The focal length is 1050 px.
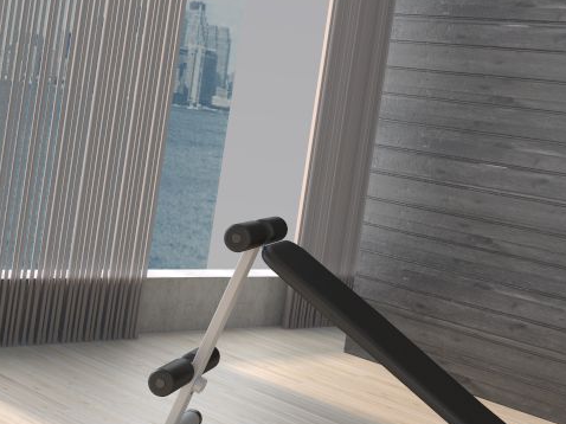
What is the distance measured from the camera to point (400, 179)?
16.0 feet

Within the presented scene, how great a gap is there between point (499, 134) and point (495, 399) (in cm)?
114

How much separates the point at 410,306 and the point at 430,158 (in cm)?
69

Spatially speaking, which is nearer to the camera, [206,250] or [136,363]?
[136,363]

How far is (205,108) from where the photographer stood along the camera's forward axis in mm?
34244

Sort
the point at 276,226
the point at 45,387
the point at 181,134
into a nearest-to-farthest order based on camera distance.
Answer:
the point at 276,226
the point at 45,387
the point at 181,134

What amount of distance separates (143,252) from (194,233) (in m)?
30.0

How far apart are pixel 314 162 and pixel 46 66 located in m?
1.63

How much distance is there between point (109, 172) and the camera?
4543 mm

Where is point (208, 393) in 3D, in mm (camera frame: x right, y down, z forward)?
(-275, 683, 4035)

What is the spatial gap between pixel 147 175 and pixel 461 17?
158 centimetres

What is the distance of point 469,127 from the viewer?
15.2 ft

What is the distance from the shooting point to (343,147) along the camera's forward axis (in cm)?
555

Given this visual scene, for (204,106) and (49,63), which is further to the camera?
(204,106)

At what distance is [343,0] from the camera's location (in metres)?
5.36

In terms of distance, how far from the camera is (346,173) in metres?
5.60

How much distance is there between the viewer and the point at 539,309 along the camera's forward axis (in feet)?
14.2

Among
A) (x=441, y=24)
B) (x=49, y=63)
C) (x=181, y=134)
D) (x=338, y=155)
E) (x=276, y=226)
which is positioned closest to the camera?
(x=276, y=226)

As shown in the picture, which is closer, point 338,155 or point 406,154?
point 406,154

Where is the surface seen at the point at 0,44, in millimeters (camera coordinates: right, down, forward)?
(-1077, -644, 4093)

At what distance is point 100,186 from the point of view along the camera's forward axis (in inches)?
178

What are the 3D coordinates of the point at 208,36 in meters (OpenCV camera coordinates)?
(-2.38, -5.69, 34.01)

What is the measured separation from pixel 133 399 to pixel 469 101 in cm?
196
